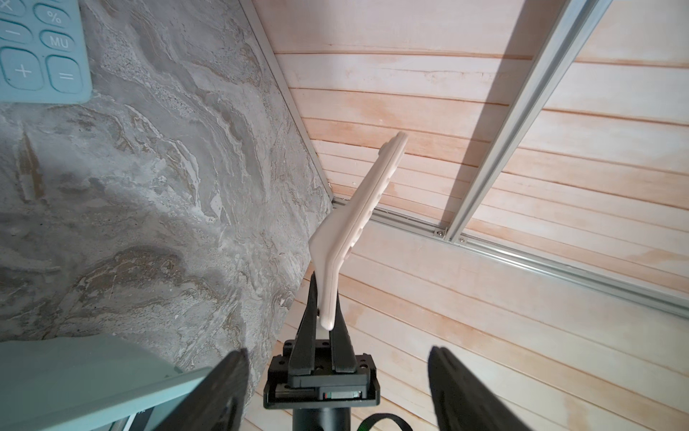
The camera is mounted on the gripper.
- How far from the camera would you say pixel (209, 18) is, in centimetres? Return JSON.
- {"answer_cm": 28.0}
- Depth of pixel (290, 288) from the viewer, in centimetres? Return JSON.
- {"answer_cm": 65.6}
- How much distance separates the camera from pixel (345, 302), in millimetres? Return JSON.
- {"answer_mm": 722}
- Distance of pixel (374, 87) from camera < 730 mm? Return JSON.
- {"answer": true}
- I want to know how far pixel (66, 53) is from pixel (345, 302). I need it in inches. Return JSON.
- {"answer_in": 26.8}
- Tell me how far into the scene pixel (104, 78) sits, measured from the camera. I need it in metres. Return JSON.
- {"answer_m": 0.214}
